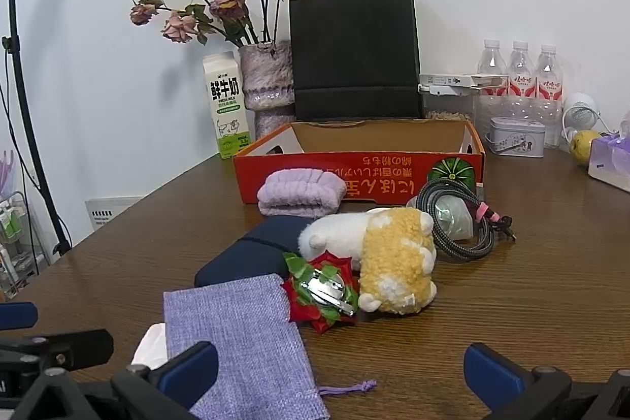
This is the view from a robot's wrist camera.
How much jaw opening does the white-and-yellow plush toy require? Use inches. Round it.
2 inches
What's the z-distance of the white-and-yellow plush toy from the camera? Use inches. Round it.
11 inches
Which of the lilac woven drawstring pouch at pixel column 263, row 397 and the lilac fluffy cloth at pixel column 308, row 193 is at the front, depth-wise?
The lilac woven drawstring pouch
